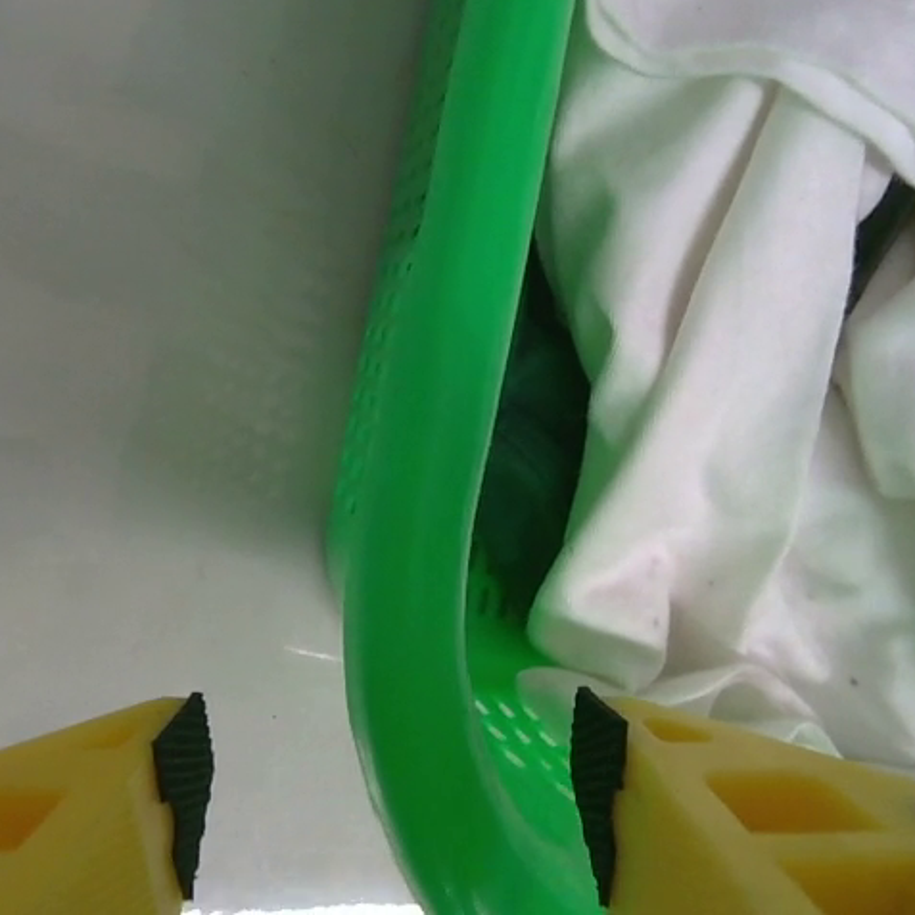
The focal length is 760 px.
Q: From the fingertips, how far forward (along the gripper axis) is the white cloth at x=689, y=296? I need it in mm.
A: Estimated 72 millimetres.
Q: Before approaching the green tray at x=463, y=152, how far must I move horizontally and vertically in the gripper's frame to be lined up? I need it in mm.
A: It's 9 millimetres to the right and 65 millimetres up.
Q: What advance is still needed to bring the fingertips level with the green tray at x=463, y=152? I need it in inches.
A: 1.1 inches in the pointing direction.
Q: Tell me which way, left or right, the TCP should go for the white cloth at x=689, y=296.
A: Right.
